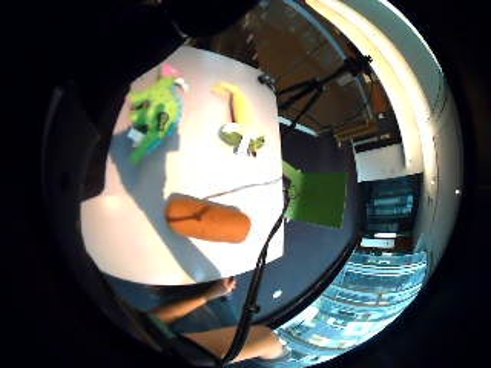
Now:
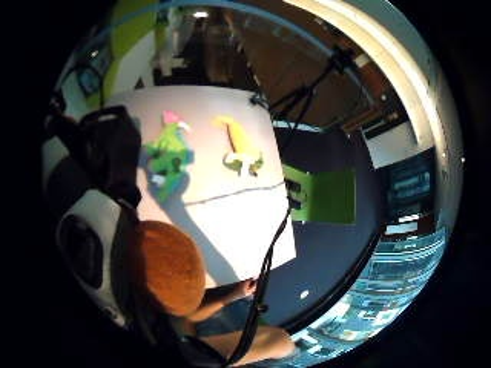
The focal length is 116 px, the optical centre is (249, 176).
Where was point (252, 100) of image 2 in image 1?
[260, 79]
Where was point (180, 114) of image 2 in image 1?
[180, 69]
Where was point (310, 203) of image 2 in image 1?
[298, 201]
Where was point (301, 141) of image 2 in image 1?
[294, 141]
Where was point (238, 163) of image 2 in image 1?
[236, 136]
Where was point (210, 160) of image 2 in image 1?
[205, 127]
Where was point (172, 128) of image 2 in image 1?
[168, 81]
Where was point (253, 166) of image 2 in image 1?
[254, 143]
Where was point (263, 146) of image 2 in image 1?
[266, 124]
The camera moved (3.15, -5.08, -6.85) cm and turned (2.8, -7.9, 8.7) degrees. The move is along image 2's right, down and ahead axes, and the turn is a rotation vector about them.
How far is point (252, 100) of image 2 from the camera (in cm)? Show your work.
In image 1: (260, 79)
Lens distortion: too large to triangulate
Depth by eye: about 48.2 cm
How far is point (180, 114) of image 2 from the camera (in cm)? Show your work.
In image 1: (180, 69)
Lens distortion: too large to triangulate
Depth by eye: about 35.8 cm
